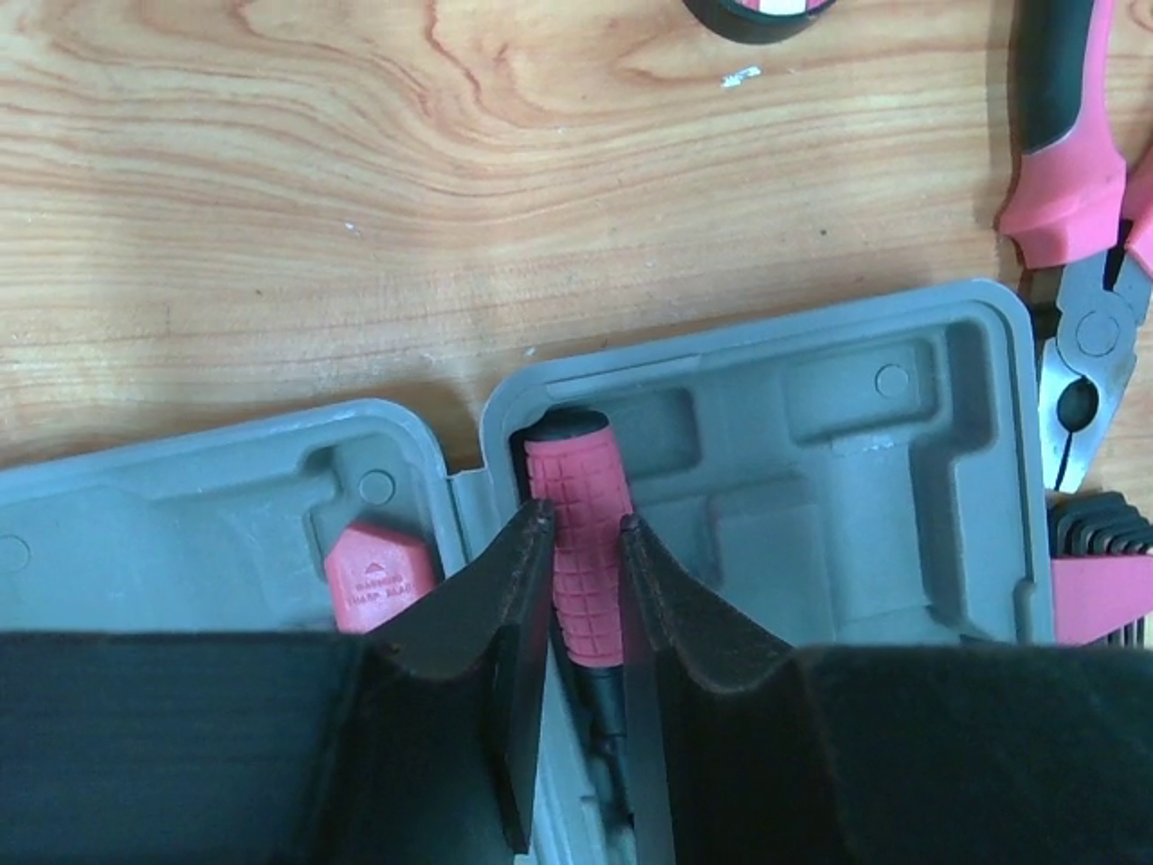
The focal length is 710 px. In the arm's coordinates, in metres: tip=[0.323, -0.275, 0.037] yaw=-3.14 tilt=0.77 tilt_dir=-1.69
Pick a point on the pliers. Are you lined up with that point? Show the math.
Pliers: at (1078, 220)
Going straight down, the gripper lands at: (584, 526)
Gap right in the image ~ 0.110 m
Gap up in the image ~ 0.069 m
Image right, in the arm's axes = (cos(yaw), sin(yaw)) = (cos(-3.14), sin(-3.14)) = (-1.000, -0.002)
Image up, in the arm's axes = (-sin(yaw), cos(yaw)) = (0.002, -1.000)
Move = gap right * image right + gap up * image up = 0.110 * (-1.000, -0.002) + 0.069 * (0.002, -1.000) = (-0.110, -0.069) m
Goal = tip + move = (0.323, -0.275) + (-0.110, -0.069) = (0.213, -0.344) m
Length of the move = sqrt((-0.110)**2 + (-0.069)**2) = 0.130 m
Lined up (within 0.02 m)? 0.130 >= 0.02, so no
